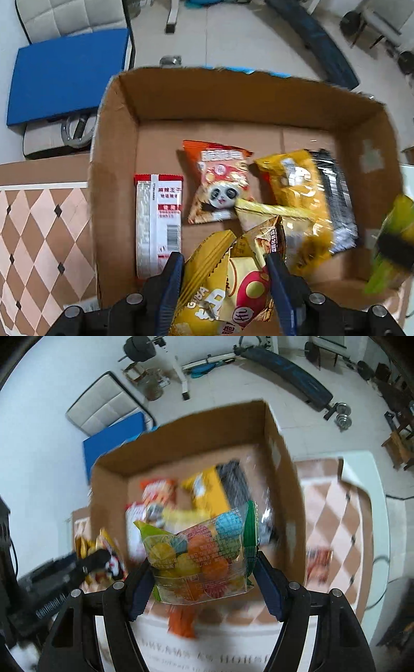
How far from the camera would you say the spot at (368, 144) is (centimeters)? Leave out the unit. -> 24.8
Would you say the yellow snack packet at (222, 288) lies more than 5 cm from where the camera is? Answer yes or no. -> yes
what is distance of the cardboard box at (115, 185) to the camera
I need it in centimeters. Leave out the unit. -> 20.7
Depth reading at the spot at (320, 184) (centimeters)? Leave out the unit. -> 24.5
What's the depth to the spot at (345, 288) (centimeters)? Leave out the unit. -> 21.0
Depth of the spot at (74, 89) from the viewer (centimeters)? Leave out the unit. -> 54.1
